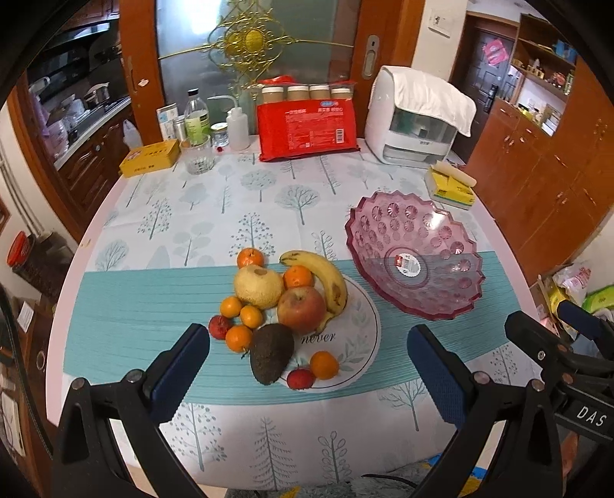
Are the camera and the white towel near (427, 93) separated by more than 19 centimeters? Yes
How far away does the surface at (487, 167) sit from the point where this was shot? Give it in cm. 158.2 centimeters
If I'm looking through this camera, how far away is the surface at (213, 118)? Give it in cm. 58.6 centimeters
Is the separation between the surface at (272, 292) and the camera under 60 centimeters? Yes
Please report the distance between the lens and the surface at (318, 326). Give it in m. 0.337 meters
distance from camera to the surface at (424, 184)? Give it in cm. 59.7 centimeters
